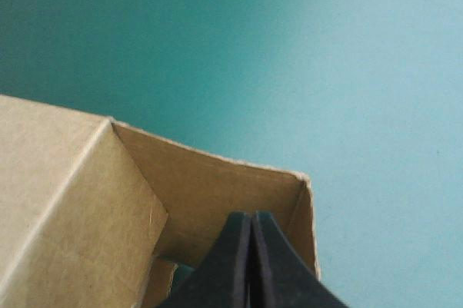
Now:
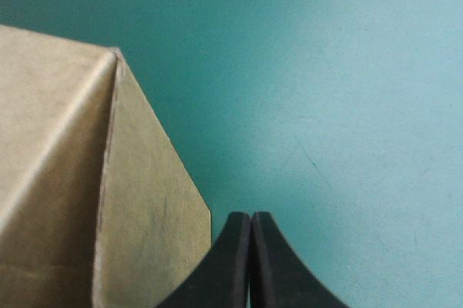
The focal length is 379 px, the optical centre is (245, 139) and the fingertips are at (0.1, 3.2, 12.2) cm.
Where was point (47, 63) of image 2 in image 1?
[68, 124]
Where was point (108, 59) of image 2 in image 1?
[106, 123]
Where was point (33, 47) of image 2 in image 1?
[59, 115]
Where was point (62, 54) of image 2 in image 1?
[77, 119]
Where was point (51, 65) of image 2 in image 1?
[71, 126]
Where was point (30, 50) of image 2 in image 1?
[57, 117]
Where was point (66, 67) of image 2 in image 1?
[81, 127]
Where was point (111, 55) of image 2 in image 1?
[108, 121]
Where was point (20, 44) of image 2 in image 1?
[50, 114]
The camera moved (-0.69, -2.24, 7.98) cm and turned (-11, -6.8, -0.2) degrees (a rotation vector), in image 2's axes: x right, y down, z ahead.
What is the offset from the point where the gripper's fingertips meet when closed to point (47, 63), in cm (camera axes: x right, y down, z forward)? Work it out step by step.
Match in image 1: (68, 124)
Lens distortion: small
Without the rotation = (68, 124) rotated by (11, 6.8, 0.2) degrees = (117, 52)
Parallax in x = 117 − 47 = 70 px
Pixels from centre = 117 − 245 = -128 px
Depth = (focal length × move right − pixels from centre × move ahead) ÷ parallax = (379 × (-0.69) − (-128) × 7.98) ÷ 70 = (-261.51 − (-1021.44)) ÷ 70 = 759.93 ÷ 70 = 10.9 cm
Right of the camera = (x − centre x) × depth ÷ focal length = (47 − 245) × 10.9 ÷ 379 = -5.7 cm
Down from the camera = (y − centre y) × depth ÷ focal length = (63 − 139) × 10.9 ÷ 379 = -2.2 cm
Offset = (right, down, depth) − fingertips = (-5.7, -2.2, 10.9) − (0.1, 3.2, 12.2) = (-5.8, -5.4, -1.3) cm
Between the fingers? no
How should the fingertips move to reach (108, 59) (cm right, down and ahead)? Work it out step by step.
Match in image 1: (106, 123)
Lens distortion: small
Without the rotation = (106, 123) rotated by (11, 6.8, 0.2) degrees = (152, 50)
Parallax in x = 152 − 108 = 44 px
Pixels from centre = 152 − 245 = -93 px
Depth = (focal length × move right − pixels from centre × move ahead) ÷ parallax = (379 × (-0.69) − (-93) × 7.98) ÷ 44 = (-261.51 − (-742.14)) ÷ 44 = 480.63 ÷ 44 = 10.9 cm
Right of the camera = (x − centre x) × depth ÷ focal length = (108 − 245) × 10.9 ÷ 379 = -3.9 cm
Down from the camera = (y − centre y) × depth ÷ focal length = (59 − 139) × 10.9 ÷ 379 = -2.3 cm
Offset = (right, down, depth) − fingertips = (-3.9, -2.3, 10.9) − (0.1, 3.2, 12.2) = (-4.0, -5.5, -1.3) cm
Between the fingers? no
